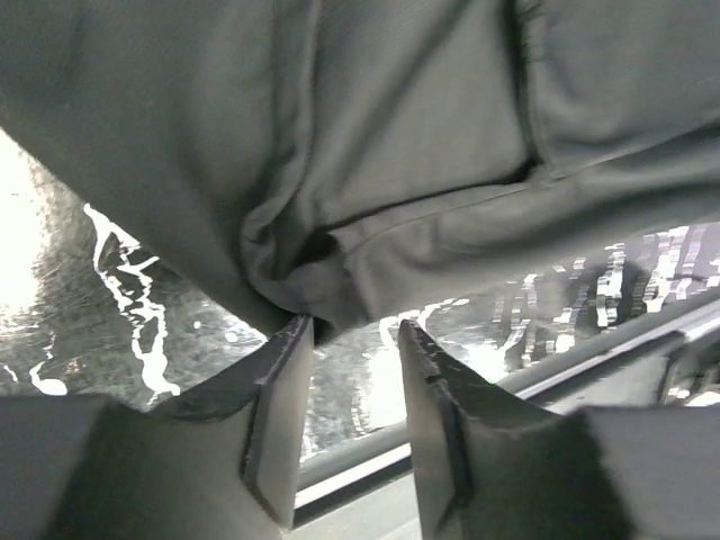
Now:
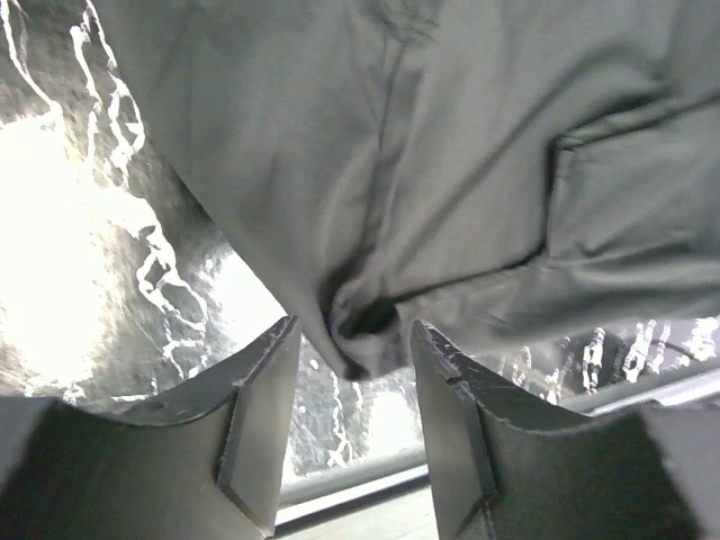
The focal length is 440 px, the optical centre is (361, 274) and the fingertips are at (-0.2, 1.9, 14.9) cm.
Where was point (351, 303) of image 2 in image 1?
[274, 236]
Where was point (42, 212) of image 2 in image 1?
out of view
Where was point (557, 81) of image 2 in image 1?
out of view
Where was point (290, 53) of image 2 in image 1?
out of view
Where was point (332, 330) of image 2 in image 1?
[250, 272]
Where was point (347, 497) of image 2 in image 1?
[347, 480]
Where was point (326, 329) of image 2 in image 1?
[240, 271]
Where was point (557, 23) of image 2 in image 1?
out of view
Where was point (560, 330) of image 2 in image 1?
[571, 253]
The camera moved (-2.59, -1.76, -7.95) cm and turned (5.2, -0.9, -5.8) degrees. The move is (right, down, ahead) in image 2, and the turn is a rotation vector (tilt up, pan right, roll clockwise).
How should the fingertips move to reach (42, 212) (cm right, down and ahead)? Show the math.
In image 1: out of view, so can't triangulate
Depth: about 17.8 cm
Right of the camera: about -13.1 cm
Down from the camera: about -2.5 cm
Offset = (right, down, depth) - fingertips = (-13.1, -2.5, 17.8) - (-0.2, 1.9, 14.9) = (-12.9, -4.4, 2.9) cm
Between the fingers? no
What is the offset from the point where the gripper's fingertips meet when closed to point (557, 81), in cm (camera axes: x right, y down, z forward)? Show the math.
In image 1: out of view, so can't triangulate
Depth: about 26.7 cm
Right of the camera = (x - centre x) * depth / focal length = (557 - 361) * 26.7 / 440 = 11.9 cm
Down from the camera = (y - centre y) * depth / focal length = (81 - 274) * 26.7 / 440 = -11.7 cm
Offset = (right, down, depth) - fingertips = (11.9, -11.7, 26.7) - (-0.2, 1.9, 14.9) = (12.1, -13.6, 11.8) cm
Between the fingers? no
